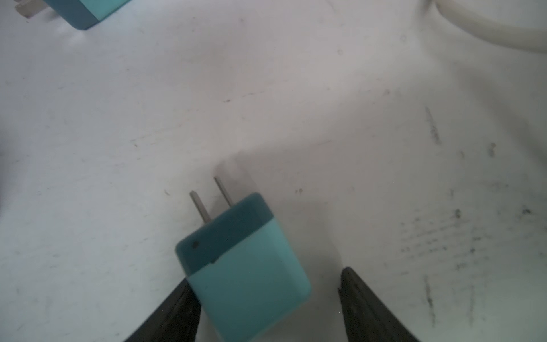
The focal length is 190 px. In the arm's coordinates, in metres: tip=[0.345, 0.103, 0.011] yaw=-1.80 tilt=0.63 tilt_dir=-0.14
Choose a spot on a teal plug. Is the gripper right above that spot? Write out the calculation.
Teal plug: at (246, 276)
Spot straight below the gripper: (270, 277)
Offset right in the picture ~ -0.008 m
Offset up in the picture ~ 0.008 m
Picture right, in the arm's axes = (cos(yaw), sin(yaw)) = (cos(-1.80), sin(-1.80)) = (-0.227, -0.974)
Picture up, in the arm's axes = (-sin(yaw), cos(yaw)) = (0.974, -0.227)
Move = offset right * picture right + offset up * picture up = -0.008 * (-0.227, -0.974) + 0.008 * (0.974, -0.227) = (0.010, 0.006) m
Goal = tip + move = (0.345, 0.103) + (0.010, 0.006) = (0.355, 0.109) m
Distance to move = sqrt(0.010**2 + 0.006**2) = 0.012 m
Lined up (within 0.02 m)? 0.012 < 0.02, so yes
